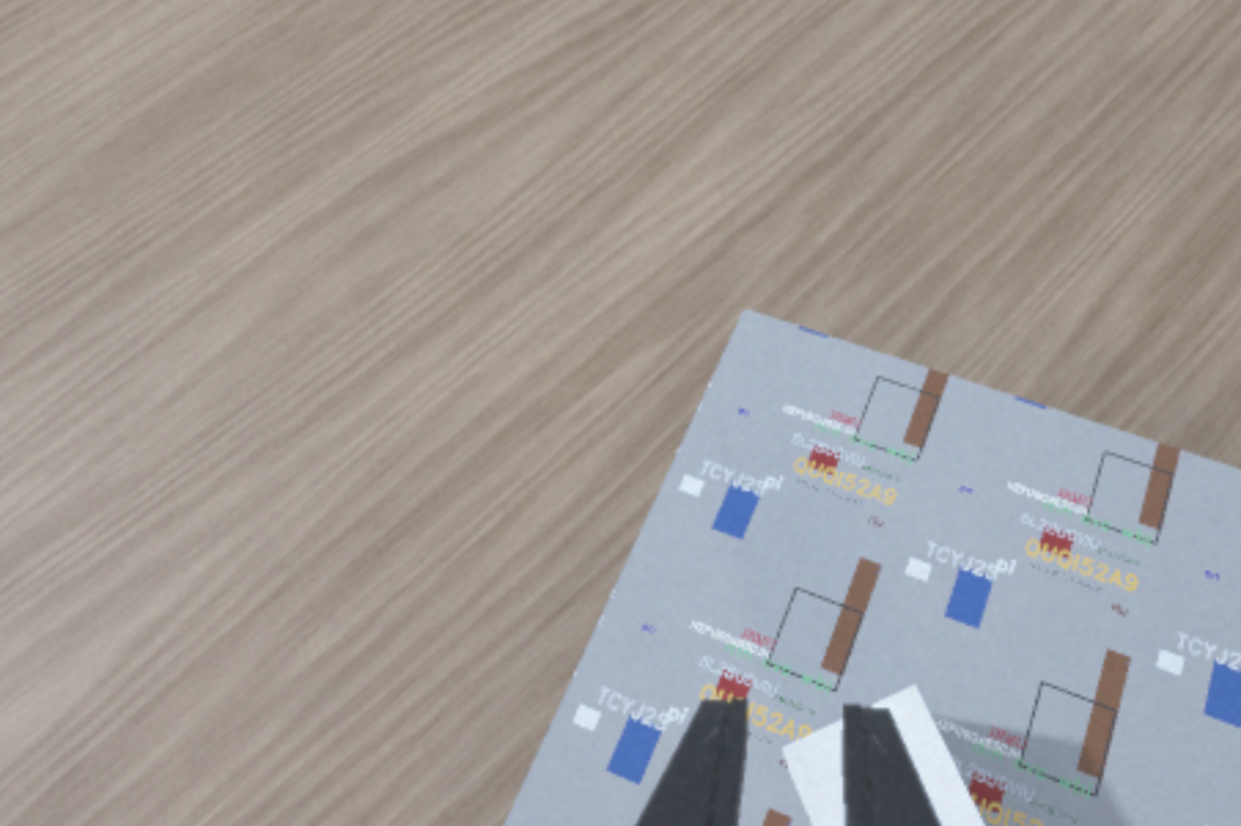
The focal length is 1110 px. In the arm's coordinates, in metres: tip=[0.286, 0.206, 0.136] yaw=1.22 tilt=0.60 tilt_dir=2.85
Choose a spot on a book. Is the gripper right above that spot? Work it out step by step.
Book: at (1044, 640)
Where the gripper would land if lowered straight down: (808, 795)
Offset right in the picture ≈ 0.051 m
Offset up in the picture ≈ 0.037 m
Picture right, in the arm's axes = (cos(yaw), sin(yaw)) = (cos(1.22), sin(1.22)) = (0.344, 0.939)
Picture up, in the arm's axes = (-sin(yaw), cos(yaw)) = (-0.939, 0.344)
Move = offset right · picture right + offset up · picture up = 0.051 · (0.344, 0.939) + 0.037 · (-0.939, 0.344) = (-0.017, 0.061) m
Target = tip + move = (0.286, 0.206) + (-0.017, 0.061) = (0.269, 0.267) m
Length of the move = √((-0.017)² + 0.061²) = 0.063 m
Lined up (within 0.02 m)? 0.063 ≥ 0.02, so no
